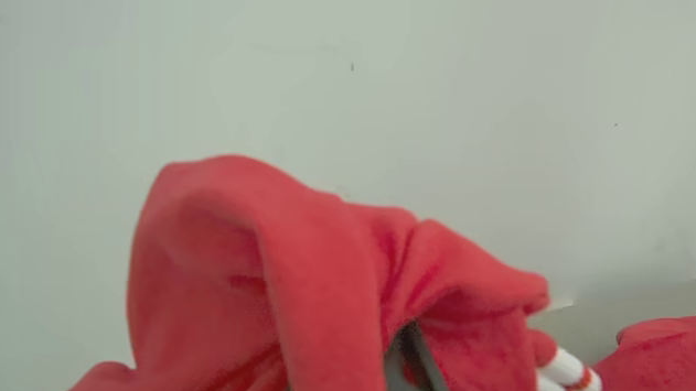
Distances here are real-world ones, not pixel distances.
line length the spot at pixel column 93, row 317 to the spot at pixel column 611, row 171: 93 cm
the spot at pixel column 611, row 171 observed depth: 104 cm
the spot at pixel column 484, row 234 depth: 90 cm
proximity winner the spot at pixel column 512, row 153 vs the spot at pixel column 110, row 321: The spot at pixel column 110, row 321
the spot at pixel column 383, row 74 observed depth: 71 cm
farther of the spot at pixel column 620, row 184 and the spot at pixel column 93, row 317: The spot at pixel column 620, row 184
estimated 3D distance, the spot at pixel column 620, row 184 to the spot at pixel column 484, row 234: 36 cm
